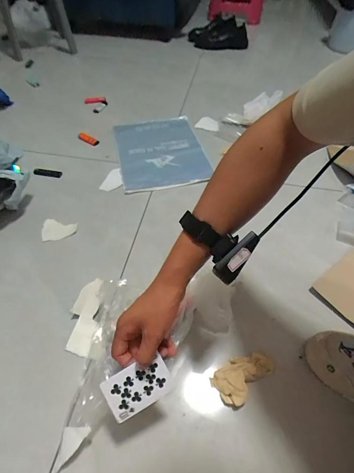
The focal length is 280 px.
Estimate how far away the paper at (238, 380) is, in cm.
47.4
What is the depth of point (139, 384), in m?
0.370
